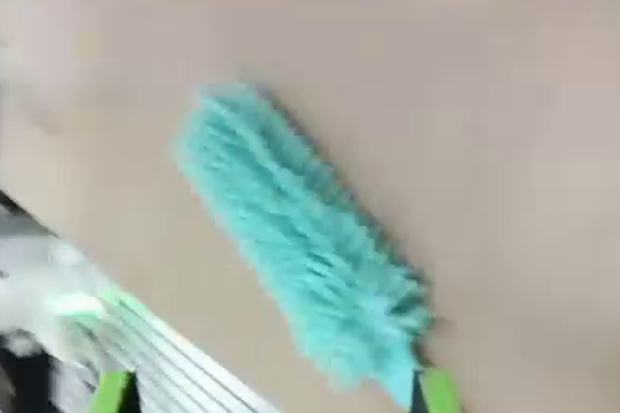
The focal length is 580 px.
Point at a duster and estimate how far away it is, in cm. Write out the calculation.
Location: (302, 237)
Opposite edges: (264, 283), (360, 204)
Size in pixels = sqrt((360 - 264)**2 + (283 - 204)**2) = 124 px
Physical size ~ 10.4 cm
Depth = focal length * physical size / size in pixels = 580 * 10.4 / 124 = 48.6 cm
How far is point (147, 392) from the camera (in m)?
0.98
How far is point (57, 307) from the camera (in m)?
1.01
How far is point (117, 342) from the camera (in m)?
1.04
